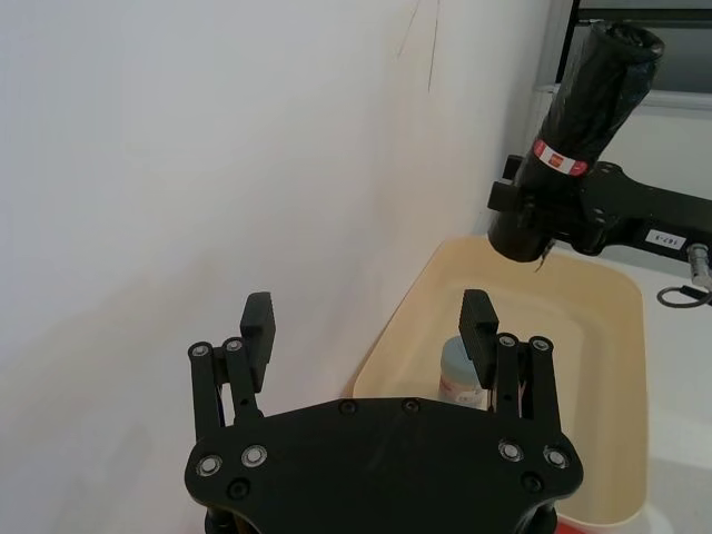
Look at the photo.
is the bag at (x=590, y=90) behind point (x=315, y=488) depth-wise Yes
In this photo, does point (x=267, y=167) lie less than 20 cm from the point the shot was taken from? No
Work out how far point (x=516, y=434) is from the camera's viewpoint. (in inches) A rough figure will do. Roughly 4 in from the viewpoint.
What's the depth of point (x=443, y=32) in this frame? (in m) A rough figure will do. 0.43 m.
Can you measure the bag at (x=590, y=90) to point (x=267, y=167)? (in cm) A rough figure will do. About 18 cm apart.
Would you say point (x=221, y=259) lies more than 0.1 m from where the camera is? Yes
